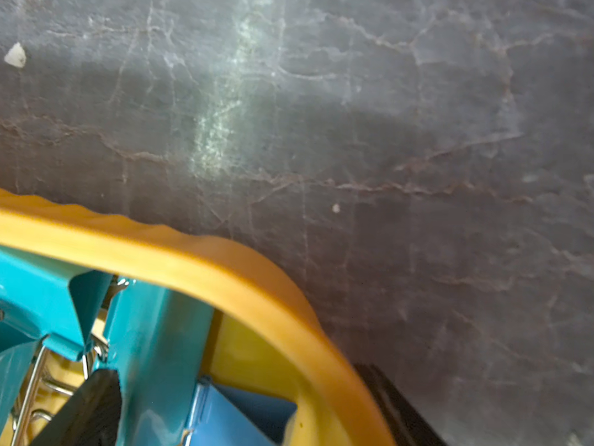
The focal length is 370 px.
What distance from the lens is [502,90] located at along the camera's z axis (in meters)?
0.124

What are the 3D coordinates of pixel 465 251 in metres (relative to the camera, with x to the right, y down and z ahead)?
(0.051, 0.007, 0.131)

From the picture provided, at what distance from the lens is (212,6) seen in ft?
0.389

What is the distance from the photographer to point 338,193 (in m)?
0.128

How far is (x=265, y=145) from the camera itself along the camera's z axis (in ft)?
0.413

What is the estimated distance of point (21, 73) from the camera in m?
0.121

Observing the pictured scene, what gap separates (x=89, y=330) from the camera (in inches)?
4.20

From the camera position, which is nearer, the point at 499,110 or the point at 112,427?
the point at 112,427

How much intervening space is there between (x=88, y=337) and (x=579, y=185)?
155 millimetres

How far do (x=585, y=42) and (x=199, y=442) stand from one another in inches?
6.31

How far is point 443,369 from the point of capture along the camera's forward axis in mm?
137

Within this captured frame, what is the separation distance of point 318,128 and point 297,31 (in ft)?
0.101

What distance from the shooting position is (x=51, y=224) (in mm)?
59

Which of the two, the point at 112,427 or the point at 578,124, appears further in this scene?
the point at 578,124

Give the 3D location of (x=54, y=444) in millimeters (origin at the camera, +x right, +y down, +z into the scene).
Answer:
(-45, 38, 66)

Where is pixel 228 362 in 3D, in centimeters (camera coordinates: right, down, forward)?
(-2.3, 4.1, 12.3)

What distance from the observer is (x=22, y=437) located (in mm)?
122

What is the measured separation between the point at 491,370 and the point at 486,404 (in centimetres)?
1.0

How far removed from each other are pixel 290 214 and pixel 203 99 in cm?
4.8

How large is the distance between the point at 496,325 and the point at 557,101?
67mm

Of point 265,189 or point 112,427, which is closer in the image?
point 112,427
